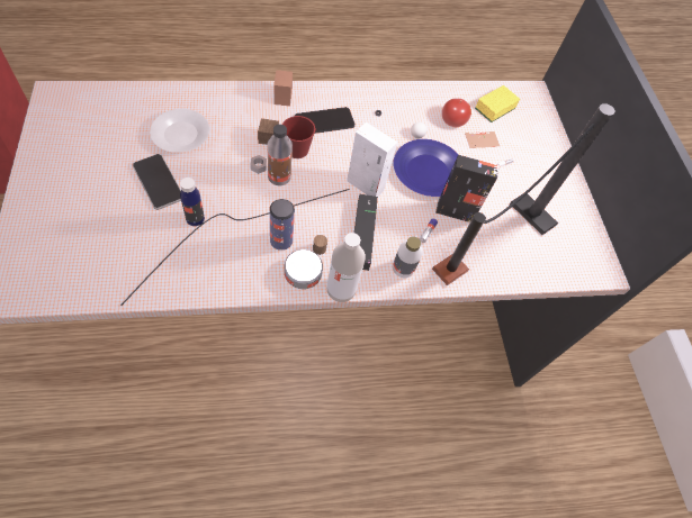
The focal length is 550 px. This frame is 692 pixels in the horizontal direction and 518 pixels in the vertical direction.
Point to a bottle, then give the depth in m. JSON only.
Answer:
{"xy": [191, 202], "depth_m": 1.186}

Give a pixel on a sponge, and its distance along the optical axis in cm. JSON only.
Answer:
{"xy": [496, 103], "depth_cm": 151.3}

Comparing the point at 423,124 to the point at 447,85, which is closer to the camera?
the point at 423,124

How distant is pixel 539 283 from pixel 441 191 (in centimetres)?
31.6

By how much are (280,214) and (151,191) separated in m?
0.36

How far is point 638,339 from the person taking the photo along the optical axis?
2.09m

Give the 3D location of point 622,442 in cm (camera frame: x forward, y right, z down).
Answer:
(189.3, 91.4, 60.4)

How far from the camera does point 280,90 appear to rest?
143.4 cm

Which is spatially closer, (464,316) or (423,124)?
(423,124)

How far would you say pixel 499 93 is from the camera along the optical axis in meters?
1.53

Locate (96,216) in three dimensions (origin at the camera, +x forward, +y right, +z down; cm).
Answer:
(125.1, -57.3, -9.8)

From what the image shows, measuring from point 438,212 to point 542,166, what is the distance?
342 mm

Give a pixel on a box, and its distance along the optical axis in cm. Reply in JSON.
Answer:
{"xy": [370, 160], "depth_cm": 125.6}

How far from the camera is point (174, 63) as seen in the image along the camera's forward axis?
8.335 ft

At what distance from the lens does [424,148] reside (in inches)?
56.83

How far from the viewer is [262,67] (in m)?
2.59

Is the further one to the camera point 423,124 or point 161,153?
point 423,124

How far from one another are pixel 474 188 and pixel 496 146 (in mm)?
304

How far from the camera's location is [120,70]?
2484 mm

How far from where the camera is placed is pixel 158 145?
4.418 ft

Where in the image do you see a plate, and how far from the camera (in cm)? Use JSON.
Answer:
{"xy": [424, 165], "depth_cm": 142.3}
